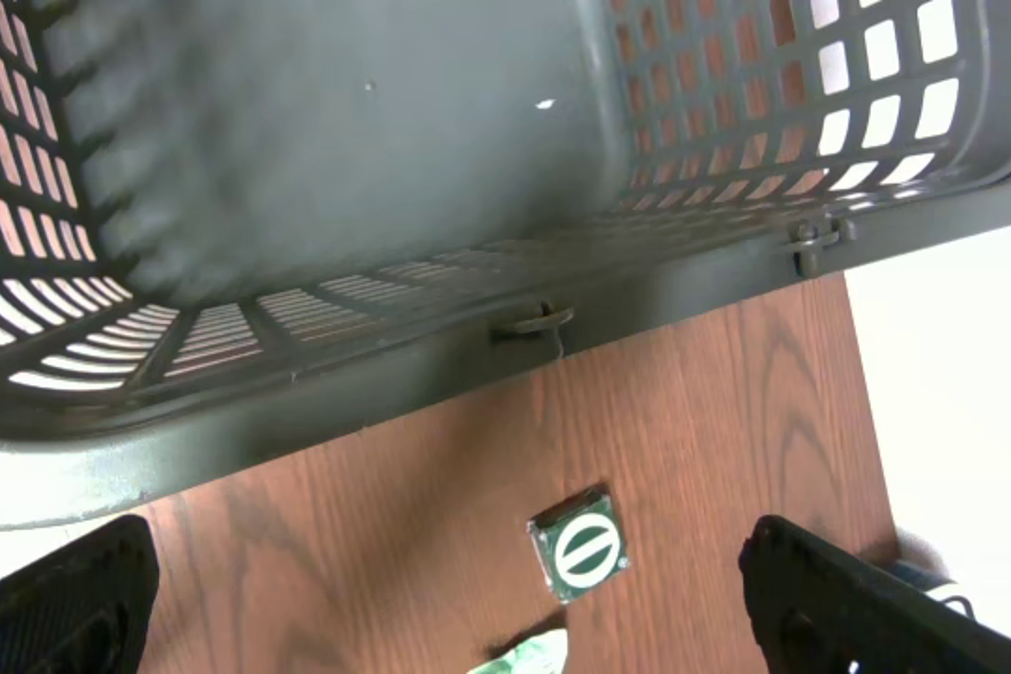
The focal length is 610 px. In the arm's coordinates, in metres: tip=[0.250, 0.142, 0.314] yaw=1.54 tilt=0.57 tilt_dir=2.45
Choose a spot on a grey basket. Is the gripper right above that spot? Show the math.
Grey basket: pixel (238, 221)
Where the gripper would land: (262, 380)
Gap right in the picture ≈ -0.016 m
Gap up in the picture ≈ 0.098 m
Picture right, in the arm's axes = (cos(yaw), sin(yaw)) = (cos(1.54), sin(1.54)) = (0.031, 1.000)
Picture up, in the arm's axes = (-sin(yaw), cos(yaw)) = (-1.000, 0.031)
Move = gap right × picture right + gap up × picture up = -0.016 × (0.031, 1.000) + 0.098 × (-1.000, 0.031) = (-0.098, -0.013) m
Goal = tip + move = (0.250, 0.142) + (-0.098, -0.013) = (0.152, 0.129) m
Distance to move = √((-0.098)² + (-0.013)²) = 0.099 m
Lined up (within 0.02 m)? 0.099 ≥ 0.02, so no
